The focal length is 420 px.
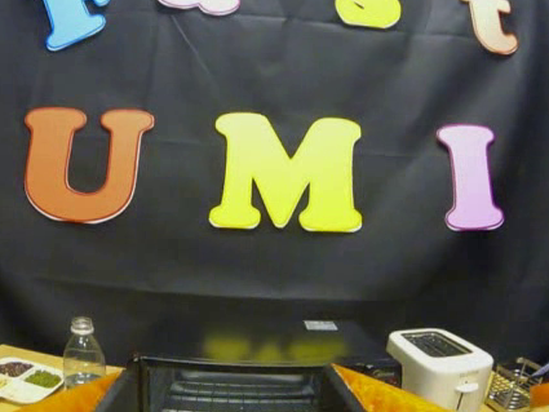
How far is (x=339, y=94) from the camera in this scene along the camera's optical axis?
0.930 meters

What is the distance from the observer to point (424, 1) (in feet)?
3.241

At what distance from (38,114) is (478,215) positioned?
3.493ft

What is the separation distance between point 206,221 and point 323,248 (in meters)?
0.259

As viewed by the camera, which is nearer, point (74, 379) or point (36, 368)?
point (74, 379)

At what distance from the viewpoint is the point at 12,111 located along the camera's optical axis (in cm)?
80.8

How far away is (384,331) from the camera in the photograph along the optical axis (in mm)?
860

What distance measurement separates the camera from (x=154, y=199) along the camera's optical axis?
0.849 m

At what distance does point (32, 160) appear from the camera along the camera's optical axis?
81.2cm

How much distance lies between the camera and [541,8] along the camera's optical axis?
3.165ft

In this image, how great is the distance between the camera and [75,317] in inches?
31.23

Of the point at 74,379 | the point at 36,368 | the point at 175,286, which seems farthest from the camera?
the point at 175,286

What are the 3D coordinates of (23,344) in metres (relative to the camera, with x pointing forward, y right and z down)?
(0.779, -0.571, 0.373)

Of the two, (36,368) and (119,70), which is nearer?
(36,368)

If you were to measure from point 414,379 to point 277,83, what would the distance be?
741 mm

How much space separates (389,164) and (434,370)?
1.855 ft

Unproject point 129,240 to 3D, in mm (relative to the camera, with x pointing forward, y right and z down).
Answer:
(832, -305, 86)

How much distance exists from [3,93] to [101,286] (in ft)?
1.896

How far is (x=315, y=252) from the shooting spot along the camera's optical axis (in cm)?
87.1

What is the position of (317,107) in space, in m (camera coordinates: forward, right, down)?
(0.919, 0.101, -0.254)

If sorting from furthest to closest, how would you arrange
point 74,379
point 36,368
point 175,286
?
1. point 175,286
2. point 36,368
3. point 74,379

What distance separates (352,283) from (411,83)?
565 mm
